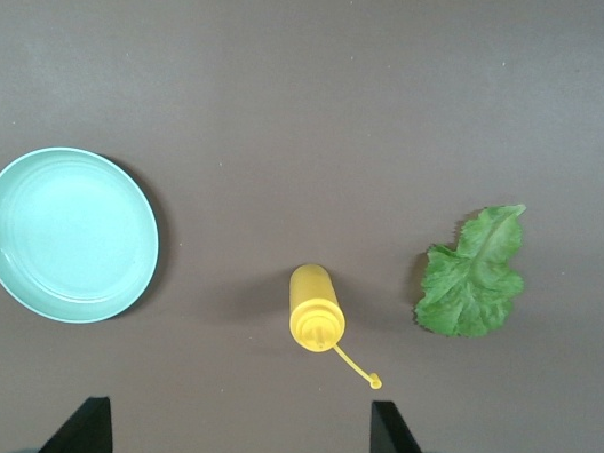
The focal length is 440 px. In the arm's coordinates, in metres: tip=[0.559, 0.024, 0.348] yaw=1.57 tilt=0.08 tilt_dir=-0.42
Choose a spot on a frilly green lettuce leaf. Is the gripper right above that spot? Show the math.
Frilly green lettuce leaf: at (473, 277)
Going straight down, the gripper lands at: (271, 243)
Offset right in the image ≈ 0.229 m
Offset up in the image ≈ -0.038 m
Image right, in the arm's axes = (cos(yaw), sin(yaw)) = (cos(1.57), sin(1.57)) = (0.001, 1.000)
Image up, in the arm's axes = (-sin(yaw), cos(yaw)) = (-1.000, 0.001)
Move = offset right × image right + offset up × image up = 0.229 × (0.001, 1.000) + (-0.038) × (-1.000, 0.001) = (0.038, 0.229) m
New position = tip + move = (0.559, 0.024) + (0.038, 0.229) = (0.597, 0.253) m
Distance to move = √(0.038² + 0.229²) = 0.232 m
Lined up (within 0.02 m)? 0.232 ≥ 0.02, so no
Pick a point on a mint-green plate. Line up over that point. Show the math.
Mint-green plate: at (69, 233)
Going straight down, the gripper lands at: (271, 243)
Offset right in the image ≈ -0.232 m
Offset up in the image ≈ 0.014 m
Image right, in the arm's axes = (cos(yaw), sin(yaw)) = (cos(1.57), sin(1.57)) = (0.001, 1.000)
Image up, in the arm's axes = (-sin(yaw), cos(yaw)) = (-1.000, 0.001)
Move = offset right × image right + offset up × image up = -0.232 × (0.001, 1.000) + 0.014 × (-1.000, 0.001) = (-0.014, -0.232) m
New position = tip + move = (0.559, 0.024) + (-0.014, -0.232) = (0.545, -0.208) m
Distance to move = √((-0.014)² + (-0.232)²) = 0.232 m
Lined up before the move (within 0.02 m)? 0.232 ≥ 0.02, so no
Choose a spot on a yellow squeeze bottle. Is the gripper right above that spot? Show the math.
Yellow squeeze bottle: at (315, 307)
Going straight down, the gripper lands at: (271, 243)
Offset right in the image ≈ 0.041 m
Offset up in the image ≈ -0.030 m
Image right, in the arm's axes = (cos(yaw), sin(yaw)) = (cos(1.57), sin(1.57)) = (0.001, 1.000)
Image up, in the arm's axes = (-sin(yaw), cos(yaw)) = (-1.000, 0.001)
Move = offset right × image right + offset up × image up = 0.041 × (0.001, 1.000) + (-0.030) × (-1.000, 0.001) = (0.030, 0.041) m
New position = tip + move = (0.559, 0.024) + (0.030, 0.041) = (0.589, 0.065) m
Distance to move = √(0.030² + 0.041²) = 0.051 m
Lined up (within 0.02 m)? 0.051 ≥ 0.02, so no
